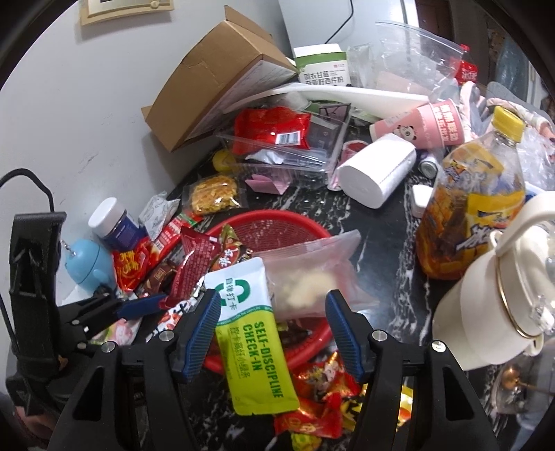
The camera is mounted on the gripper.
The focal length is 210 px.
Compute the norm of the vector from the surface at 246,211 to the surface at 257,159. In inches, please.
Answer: 3.8in
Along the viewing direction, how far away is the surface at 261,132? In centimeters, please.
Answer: 33.7cm
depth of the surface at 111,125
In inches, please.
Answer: 11.0in
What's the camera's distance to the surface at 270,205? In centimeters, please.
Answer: 33.6cm
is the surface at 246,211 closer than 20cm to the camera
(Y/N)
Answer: N
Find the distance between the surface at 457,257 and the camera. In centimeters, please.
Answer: 14.8cm
